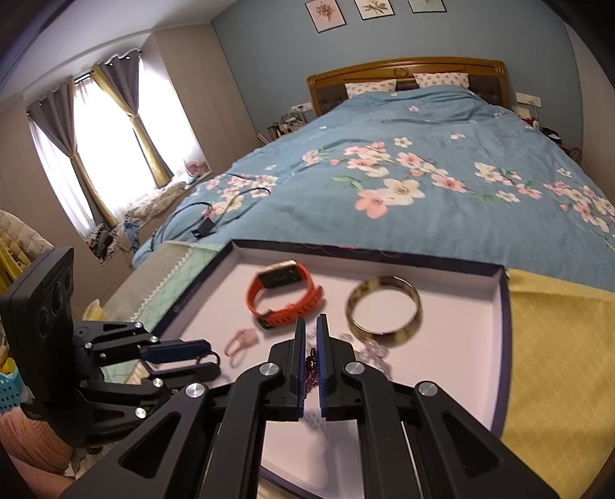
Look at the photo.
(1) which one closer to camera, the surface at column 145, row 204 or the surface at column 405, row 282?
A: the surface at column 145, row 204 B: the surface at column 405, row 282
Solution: B
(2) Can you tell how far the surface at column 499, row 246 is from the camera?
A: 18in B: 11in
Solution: B
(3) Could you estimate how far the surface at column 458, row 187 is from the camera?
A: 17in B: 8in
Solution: A
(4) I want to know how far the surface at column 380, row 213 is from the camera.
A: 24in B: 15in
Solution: B
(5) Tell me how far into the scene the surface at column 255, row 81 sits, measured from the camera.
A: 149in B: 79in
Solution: B
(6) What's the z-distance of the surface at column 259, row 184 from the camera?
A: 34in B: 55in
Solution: A
